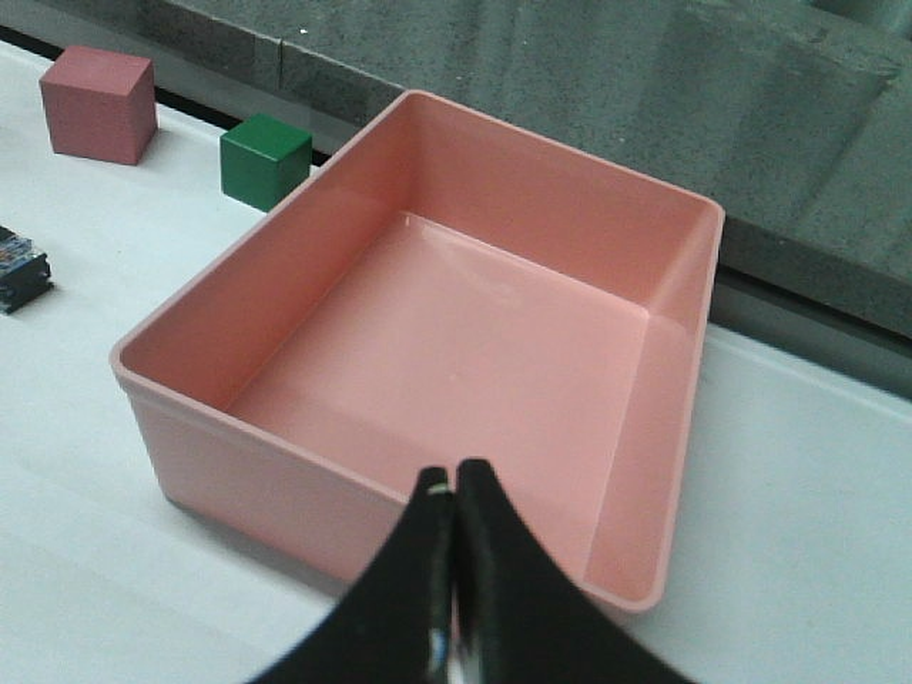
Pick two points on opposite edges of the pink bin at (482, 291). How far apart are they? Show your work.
Real size ~ 25.6 cm
Opposite edges: (169, 301), (695, 386)
Size in pixels = sqrt((695 - 169)**2 + (386 - 301)**2) = 533 px
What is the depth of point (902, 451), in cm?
50.3
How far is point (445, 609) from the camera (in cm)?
7.5
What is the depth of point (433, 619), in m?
0.07
